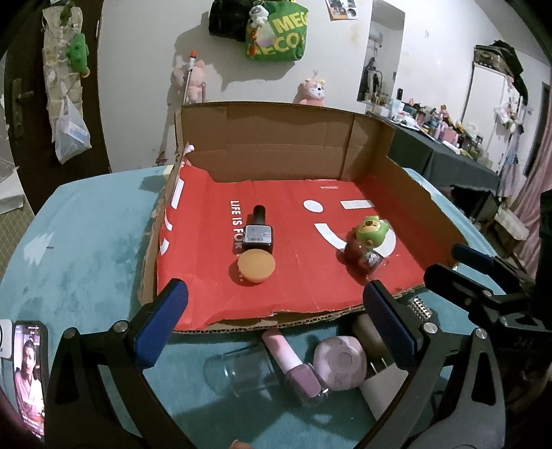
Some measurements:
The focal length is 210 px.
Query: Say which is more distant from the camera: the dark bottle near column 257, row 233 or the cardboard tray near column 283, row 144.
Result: The cardboard tray
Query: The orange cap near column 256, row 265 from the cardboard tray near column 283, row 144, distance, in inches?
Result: 8.3 in
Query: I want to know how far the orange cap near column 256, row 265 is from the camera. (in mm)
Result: 211 mm
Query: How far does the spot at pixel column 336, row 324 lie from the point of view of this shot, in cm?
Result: 18.4 cm
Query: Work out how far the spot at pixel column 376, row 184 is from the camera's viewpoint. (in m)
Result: 0.377 m
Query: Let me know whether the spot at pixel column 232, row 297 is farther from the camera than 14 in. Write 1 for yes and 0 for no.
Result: 0
